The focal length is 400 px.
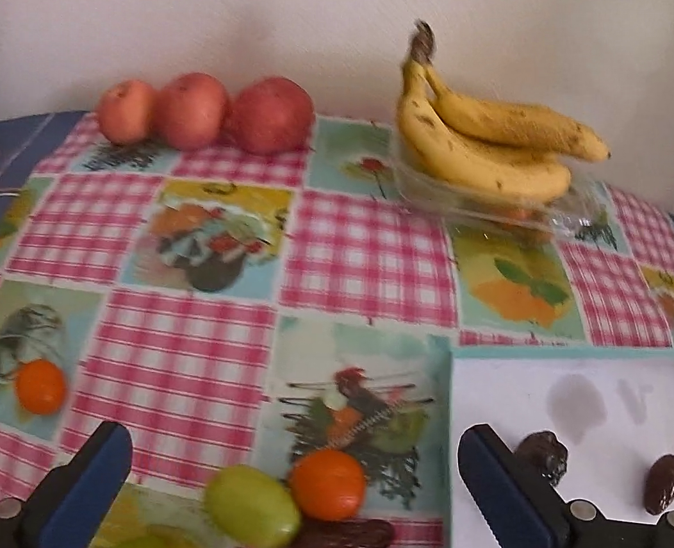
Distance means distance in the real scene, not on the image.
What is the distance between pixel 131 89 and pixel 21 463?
0.34 meters

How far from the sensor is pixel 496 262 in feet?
0.97

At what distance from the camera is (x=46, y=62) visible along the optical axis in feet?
1.11

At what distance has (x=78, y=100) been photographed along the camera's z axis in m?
0.39

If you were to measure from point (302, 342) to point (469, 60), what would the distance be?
12.56 inches

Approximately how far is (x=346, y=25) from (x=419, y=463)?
373mm

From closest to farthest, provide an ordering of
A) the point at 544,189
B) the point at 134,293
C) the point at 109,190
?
the point at 134,293 < the point at 544,189 < the point at 109,190

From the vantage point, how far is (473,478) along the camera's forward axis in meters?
0.09

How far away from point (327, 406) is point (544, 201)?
0.749ft

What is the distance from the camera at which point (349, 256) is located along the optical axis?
11.01 inches

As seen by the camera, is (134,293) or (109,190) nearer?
(134,293)

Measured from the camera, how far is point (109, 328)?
22.8 cm

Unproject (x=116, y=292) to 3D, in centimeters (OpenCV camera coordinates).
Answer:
(-15.3, 1.1, 24.4)

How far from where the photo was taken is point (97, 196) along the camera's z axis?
294mm

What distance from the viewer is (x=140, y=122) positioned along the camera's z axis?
0.33 metres

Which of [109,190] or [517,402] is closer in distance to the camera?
[517,402]

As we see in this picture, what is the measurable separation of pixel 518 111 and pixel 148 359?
32.9 centimetres

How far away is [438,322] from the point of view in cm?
25.4

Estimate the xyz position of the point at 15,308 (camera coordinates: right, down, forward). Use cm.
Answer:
(-24.3, 2.1, 22.6)

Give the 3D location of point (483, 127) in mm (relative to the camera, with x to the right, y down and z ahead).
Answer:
(118, -117, 284)

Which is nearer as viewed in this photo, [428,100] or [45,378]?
[45,378]

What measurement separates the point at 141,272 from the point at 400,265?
185 millimetres

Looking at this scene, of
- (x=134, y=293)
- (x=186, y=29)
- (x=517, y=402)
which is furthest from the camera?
(x=186, y=29)
